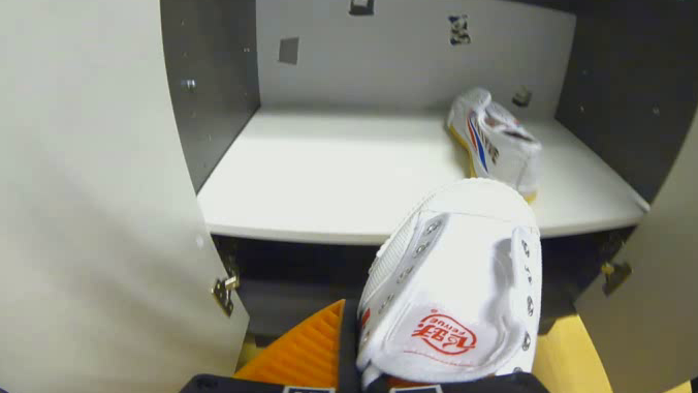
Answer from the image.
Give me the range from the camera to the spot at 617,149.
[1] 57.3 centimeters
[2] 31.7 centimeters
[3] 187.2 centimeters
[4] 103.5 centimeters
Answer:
[2]
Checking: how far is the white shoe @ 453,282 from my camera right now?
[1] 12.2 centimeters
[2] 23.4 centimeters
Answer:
[1]
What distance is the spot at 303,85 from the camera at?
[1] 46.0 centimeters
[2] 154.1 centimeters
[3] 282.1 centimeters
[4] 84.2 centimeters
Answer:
[1]
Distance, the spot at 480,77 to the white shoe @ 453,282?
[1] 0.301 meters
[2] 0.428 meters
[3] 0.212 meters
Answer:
[2]
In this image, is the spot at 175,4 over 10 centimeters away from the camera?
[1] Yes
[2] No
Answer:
[1]
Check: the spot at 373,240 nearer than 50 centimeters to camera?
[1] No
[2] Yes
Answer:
[2]
